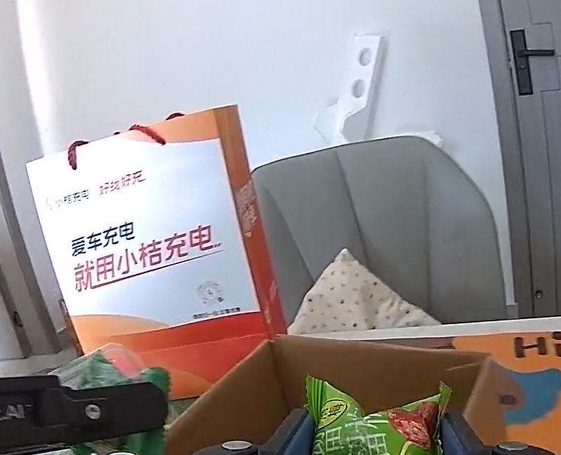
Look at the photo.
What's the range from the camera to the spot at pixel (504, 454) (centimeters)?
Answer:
about 8.5 centimeters
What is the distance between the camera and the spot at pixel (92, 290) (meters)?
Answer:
about 0.496 meters
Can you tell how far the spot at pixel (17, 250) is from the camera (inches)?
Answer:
about 104.6 inches
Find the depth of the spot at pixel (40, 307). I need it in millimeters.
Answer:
about 2751 millimeters
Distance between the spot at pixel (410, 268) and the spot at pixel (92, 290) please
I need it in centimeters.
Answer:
about 62.9 centimeters
